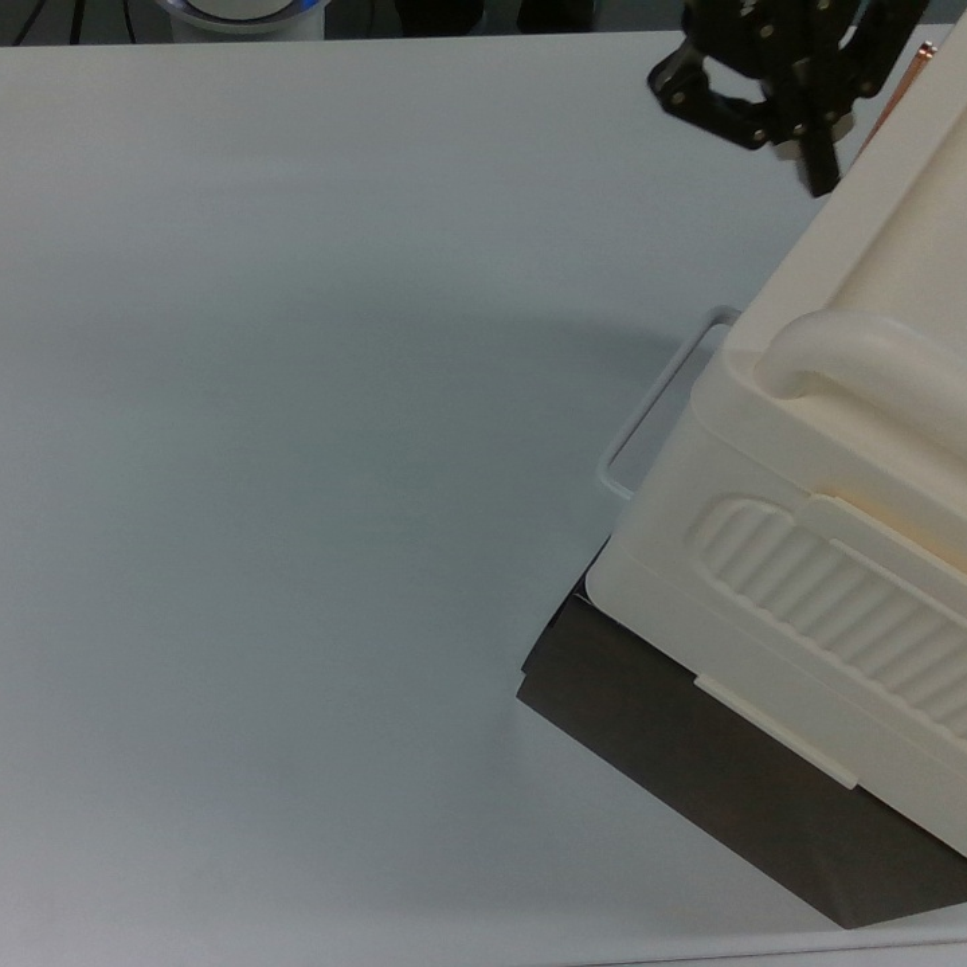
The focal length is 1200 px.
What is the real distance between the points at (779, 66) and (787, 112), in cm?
2.7
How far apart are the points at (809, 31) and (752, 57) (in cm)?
2.5
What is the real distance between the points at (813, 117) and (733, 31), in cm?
6.7
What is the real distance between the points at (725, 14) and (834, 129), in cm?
8.9
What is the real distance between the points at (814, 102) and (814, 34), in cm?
3.7
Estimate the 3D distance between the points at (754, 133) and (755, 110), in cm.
1.5
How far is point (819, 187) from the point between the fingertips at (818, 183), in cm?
1.2
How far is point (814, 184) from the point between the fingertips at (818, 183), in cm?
1.5
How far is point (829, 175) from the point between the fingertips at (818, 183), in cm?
1.5
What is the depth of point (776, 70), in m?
0.539
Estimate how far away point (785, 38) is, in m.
0.536
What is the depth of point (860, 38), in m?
0.558
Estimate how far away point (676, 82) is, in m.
0.546
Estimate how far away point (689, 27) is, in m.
0.534
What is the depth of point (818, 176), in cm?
58.4
